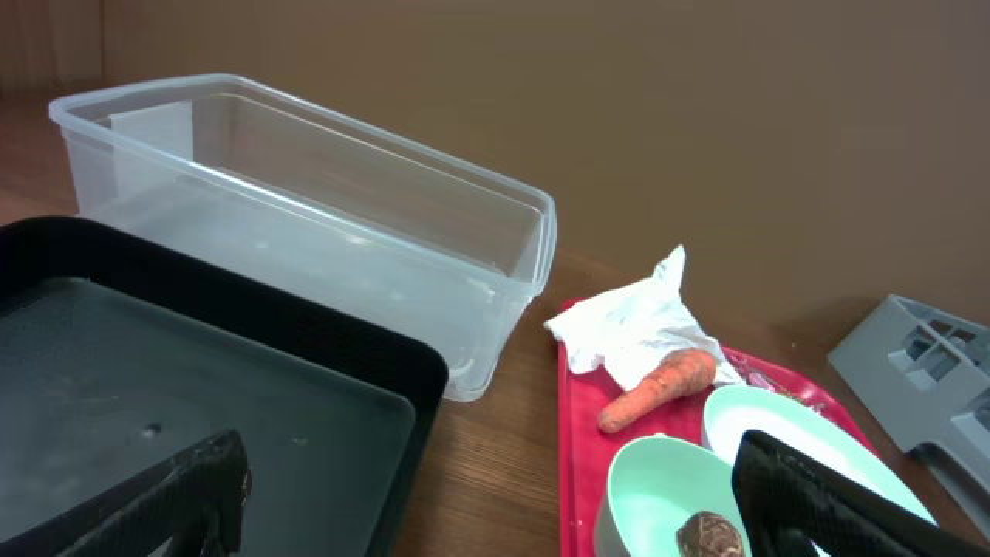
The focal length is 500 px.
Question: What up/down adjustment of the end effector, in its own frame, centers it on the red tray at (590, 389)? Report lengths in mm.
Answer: down: 183 mm

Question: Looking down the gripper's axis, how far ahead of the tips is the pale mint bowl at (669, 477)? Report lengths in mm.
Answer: ~164 mm

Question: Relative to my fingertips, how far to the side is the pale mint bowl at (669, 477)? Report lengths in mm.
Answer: right: 112 mm

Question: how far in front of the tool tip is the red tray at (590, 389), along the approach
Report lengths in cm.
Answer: ~25.0 cm

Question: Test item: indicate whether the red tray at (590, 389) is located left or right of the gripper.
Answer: right

